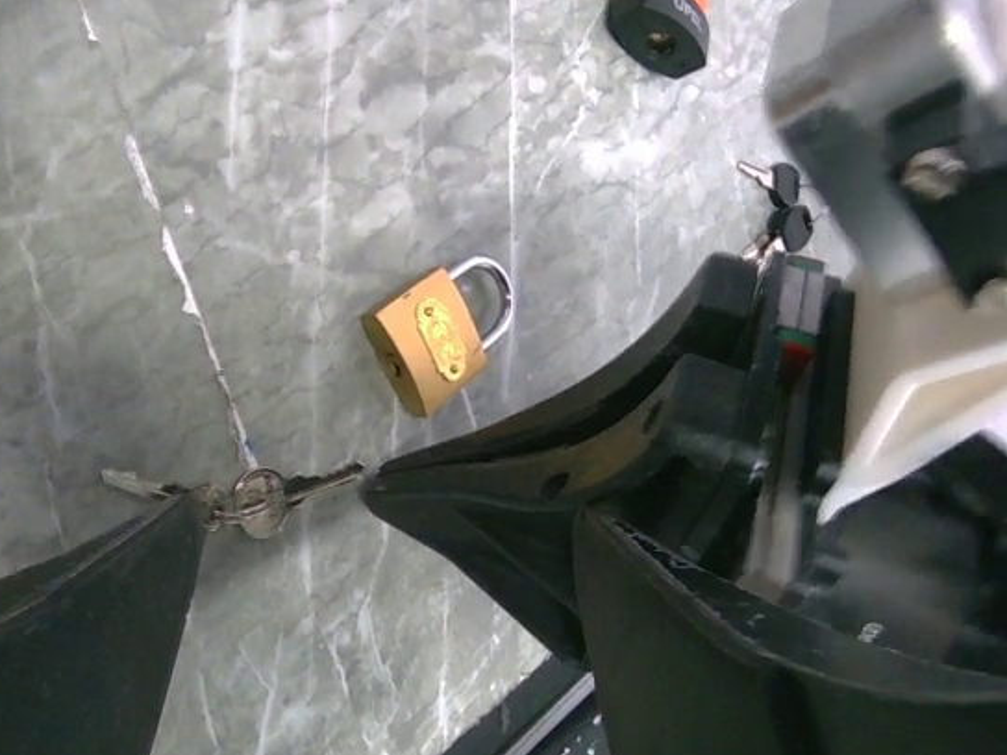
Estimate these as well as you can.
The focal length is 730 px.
The padlock at (430,348) is staying where it is; to get the key at (780,178) there, must it go farther from the camera or closer to it?
Answer:
closer
Which direction, right or left, would a robot push the key at (780,178) to get it to the padlock at (430,348)?
Answer:
left
On the screen, which way vertically is the key at (780,178) from the padlock at (430,348)? Up or down?
Answer:
up
Considering only width, is the padlock at (430,348) too wide to pass between fingers opened to 4 inches?
Answer:
No.
